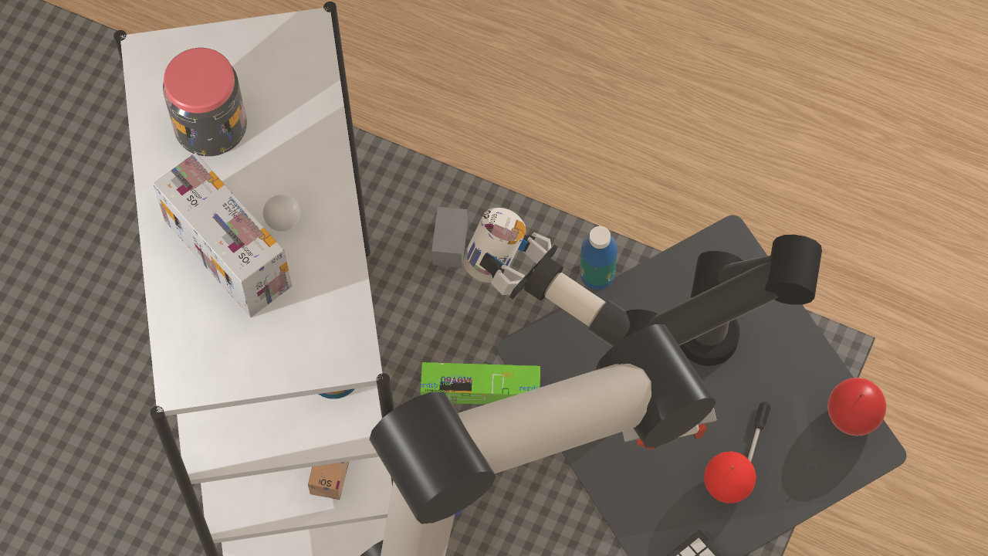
How far back from the lens is the box @ (x=223, y=235) (centimeters)? Tell me briefly. Its depth is about 260 centimetres.
In this photo, does the screwdriver @ (x=759, y=424) lie less than 230 centimetres from the point the shot was taken from? True or false? false
Tell me the distance from the viewpoint to the bottle @ (x=598, y=259). In centimeters, please. Tell me briefly. 335 centimetres.
I want to know how far the jar @ (x=494, y=241) is from the camera. In centimeters, please. Tell me briefly. It's 321 centimetres away.
Which one is farther, camera-wise: the point at (x=241, y=394) or the point at (x=119, y=403)? Tell me briefly. The point at (x=119, y=403) is further away.
Of the two, the point at (x=313, y=38) and the point at (x=622, y=303), which one is farther back? Tell me briefly. The point at (x=622, y=303).
distance camera the point at (x=786, y=371)
In centimeters, please. Tell me briefly. The point at (x=786, y=371) sits about 338 centimetres away.
Depth estimate for the point at (x=727, y=329), please. In centimeters, please. Tell me briefly. Close to 335 centimetres.
